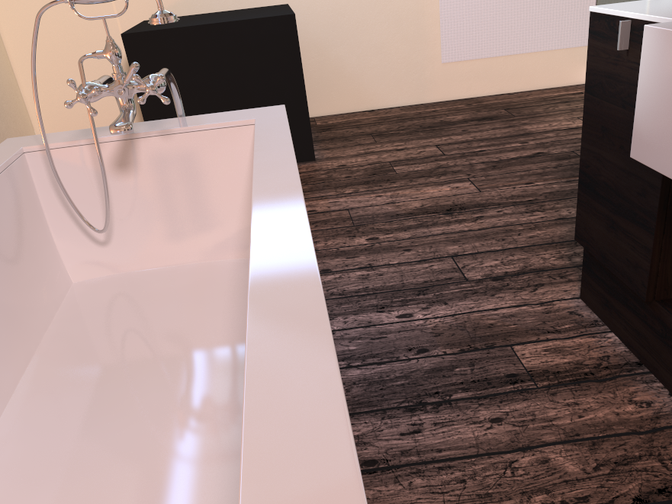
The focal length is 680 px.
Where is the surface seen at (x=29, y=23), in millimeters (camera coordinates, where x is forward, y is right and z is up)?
(4344, -1959, 1461)

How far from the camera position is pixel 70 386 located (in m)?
1.40

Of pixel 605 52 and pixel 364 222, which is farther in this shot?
pixel 364 222

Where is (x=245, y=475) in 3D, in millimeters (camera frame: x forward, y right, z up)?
(572, -77, -191)

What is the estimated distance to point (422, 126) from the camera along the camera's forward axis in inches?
167

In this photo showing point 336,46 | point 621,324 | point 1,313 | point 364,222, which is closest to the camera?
point 1,313

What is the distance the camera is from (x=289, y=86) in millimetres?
3592

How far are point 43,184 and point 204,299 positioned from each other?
22.6 inches

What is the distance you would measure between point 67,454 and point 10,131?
3.57m

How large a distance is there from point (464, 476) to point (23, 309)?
108cm

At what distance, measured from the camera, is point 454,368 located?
183 centimetres

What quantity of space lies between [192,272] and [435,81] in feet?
11.1

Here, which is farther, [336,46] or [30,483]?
[336,46]

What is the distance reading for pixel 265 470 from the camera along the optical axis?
58 centimetres

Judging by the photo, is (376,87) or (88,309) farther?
(376,87)

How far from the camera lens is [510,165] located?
3.36 meters

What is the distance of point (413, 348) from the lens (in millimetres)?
1936

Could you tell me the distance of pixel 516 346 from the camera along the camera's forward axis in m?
1.89

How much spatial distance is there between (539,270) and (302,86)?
5.98 ft

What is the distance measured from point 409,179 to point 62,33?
2.60 metres

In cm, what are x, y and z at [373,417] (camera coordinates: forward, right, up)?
(168, 9, -41)

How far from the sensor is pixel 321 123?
4.61 meters

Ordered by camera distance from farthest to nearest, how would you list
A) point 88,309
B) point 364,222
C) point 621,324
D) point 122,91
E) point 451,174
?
point 451,174
point 364,222
point 621,324
point 88,309
point 122,91
